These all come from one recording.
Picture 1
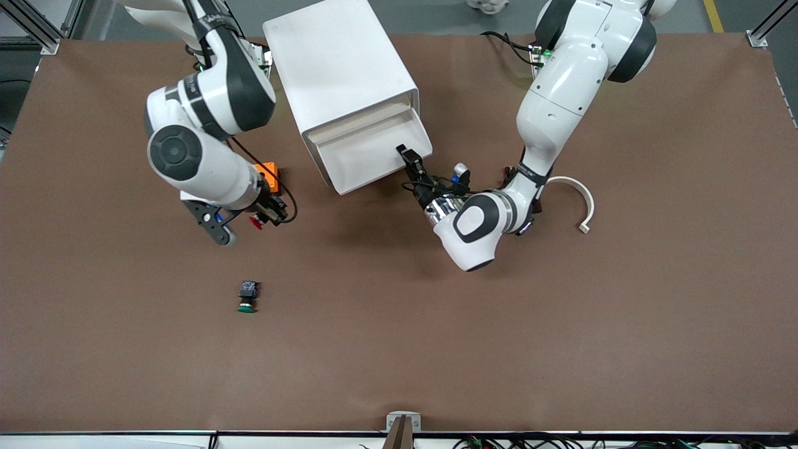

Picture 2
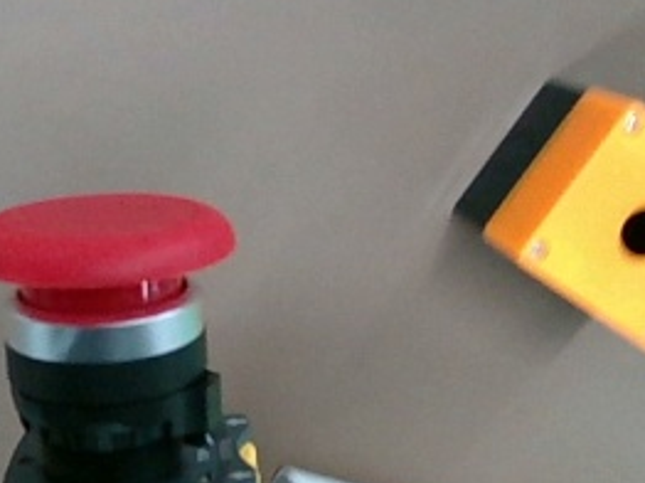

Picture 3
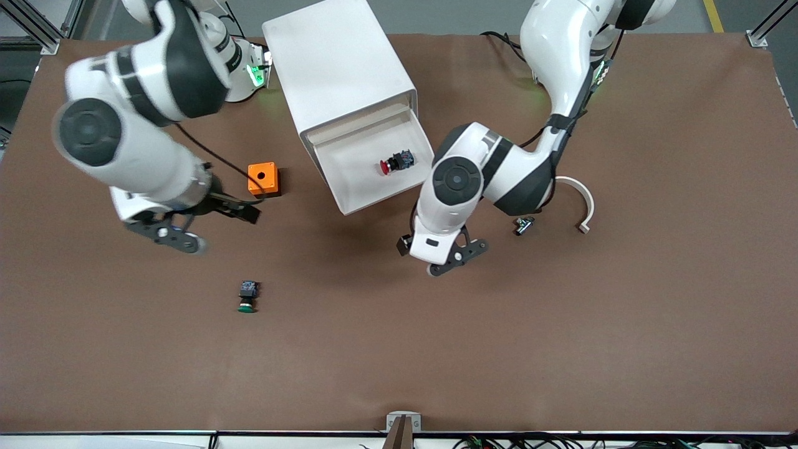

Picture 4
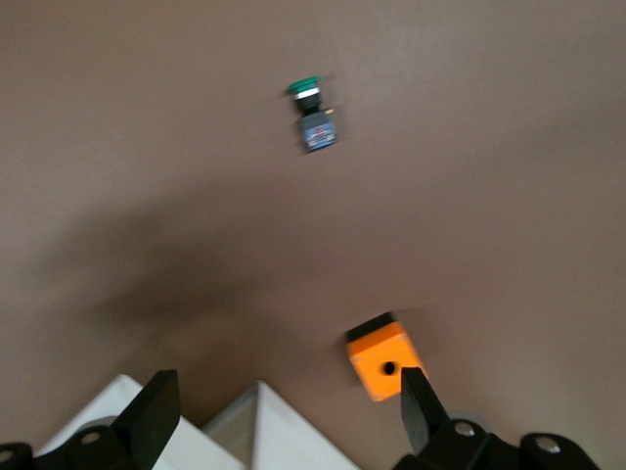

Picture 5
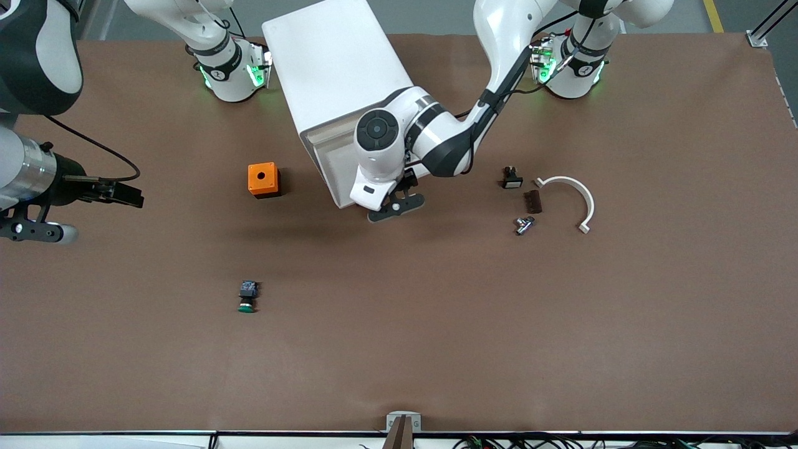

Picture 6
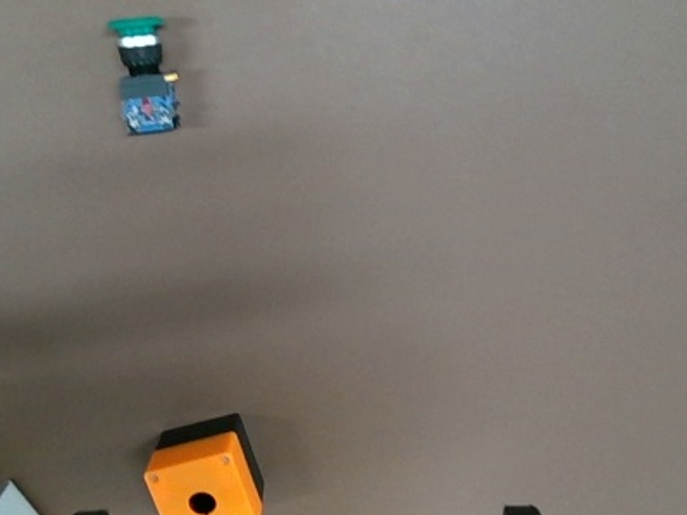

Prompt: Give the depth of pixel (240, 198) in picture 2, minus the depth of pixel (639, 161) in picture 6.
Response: -0.119 m.

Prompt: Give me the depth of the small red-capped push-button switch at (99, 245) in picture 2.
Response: 0.132 m.

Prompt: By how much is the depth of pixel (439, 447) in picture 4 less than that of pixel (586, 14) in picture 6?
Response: 0.396 m.

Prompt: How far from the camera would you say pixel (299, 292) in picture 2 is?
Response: 0.426 m.

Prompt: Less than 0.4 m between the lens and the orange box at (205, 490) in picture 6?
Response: No.

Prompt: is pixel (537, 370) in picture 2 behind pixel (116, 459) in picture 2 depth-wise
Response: Yes.

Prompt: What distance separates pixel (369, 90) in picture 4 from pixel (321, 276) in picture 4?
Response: 0.244 m.

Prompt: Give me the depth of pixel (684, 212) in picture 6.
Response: 0.537 m.

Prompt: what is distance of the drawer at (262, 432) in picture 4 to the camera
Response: 0.451 m.

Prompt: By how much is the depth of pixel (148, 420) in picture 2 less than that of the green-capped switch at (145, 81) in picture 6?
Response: 0.334 m.

